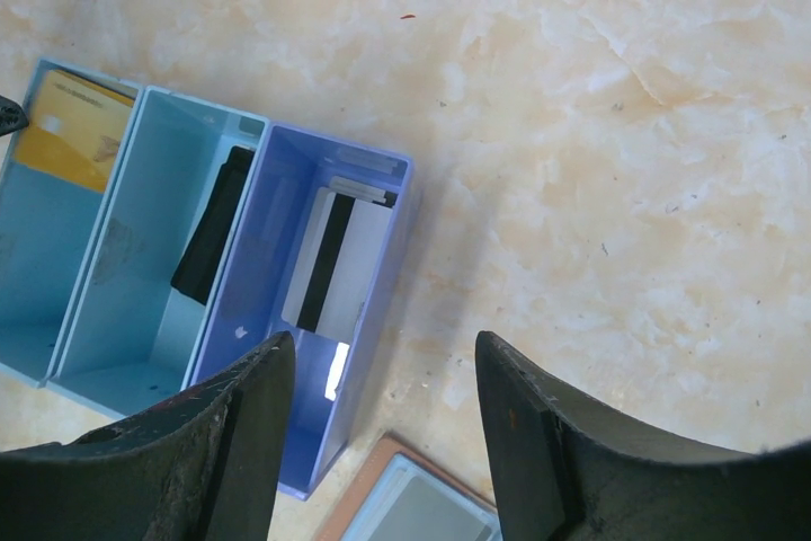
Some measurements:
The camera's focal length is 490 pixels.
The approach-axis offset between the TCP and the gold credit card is 155 mm.
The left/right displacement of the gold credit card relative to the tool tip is 185 mm left.
